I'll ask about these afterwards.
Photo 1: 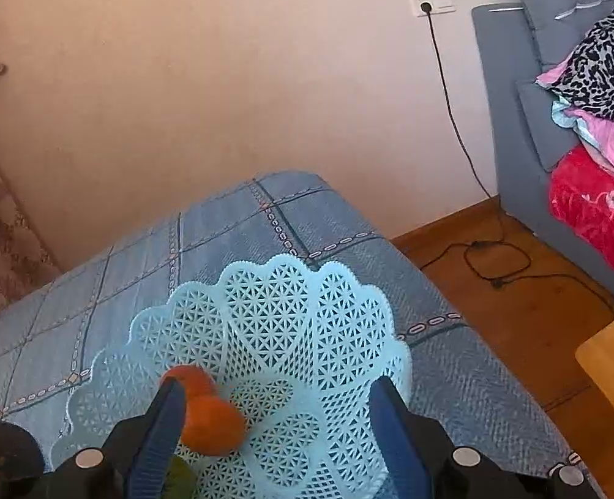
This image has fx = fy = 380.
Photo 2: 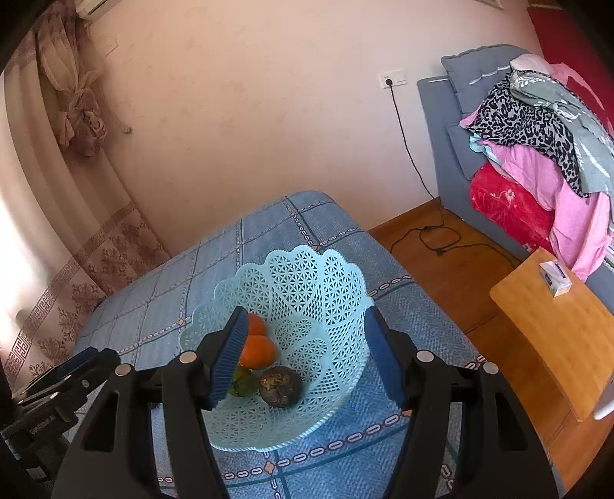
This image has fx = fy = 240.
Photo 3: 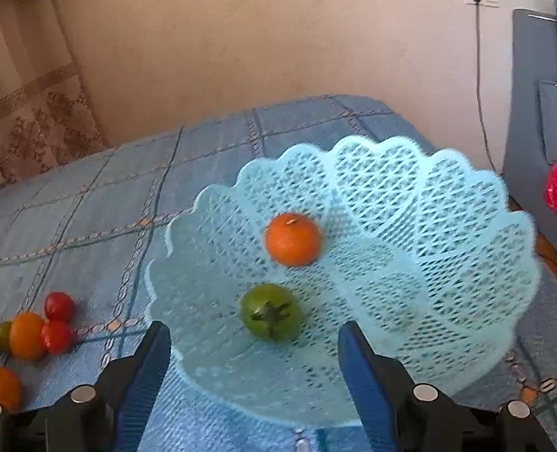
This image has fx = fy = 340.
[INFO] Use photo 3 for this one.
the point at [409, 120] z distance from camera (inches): 48
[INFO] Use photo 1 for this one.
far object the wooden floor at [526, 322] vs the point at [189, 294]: wooden floor at [526, 322]
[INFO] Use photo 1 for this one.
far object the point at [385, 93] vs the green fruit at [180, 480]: point at [385, 93]
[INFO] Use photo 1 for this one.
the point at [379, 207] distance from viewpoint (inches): 54
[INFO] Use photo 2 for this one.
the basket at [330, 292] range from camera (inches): 9
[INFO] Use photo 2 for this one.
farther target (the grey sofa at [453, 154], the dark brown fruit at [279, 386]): grey sofa
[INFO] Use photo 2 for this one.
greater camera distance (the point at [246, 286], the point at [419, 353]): point at [246, 286]
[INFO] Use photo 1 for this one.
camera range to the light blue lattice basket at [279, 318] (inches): 10
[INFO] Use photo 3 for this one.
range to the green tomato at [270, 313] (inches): 7
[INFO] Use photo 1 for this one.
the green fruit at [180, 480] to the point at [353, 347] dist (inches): 5
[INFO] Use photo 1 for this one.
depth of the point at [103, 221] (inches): 44
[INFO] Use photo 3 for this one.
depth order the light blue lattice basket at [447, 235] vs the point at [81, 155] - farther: point at [81, 155]
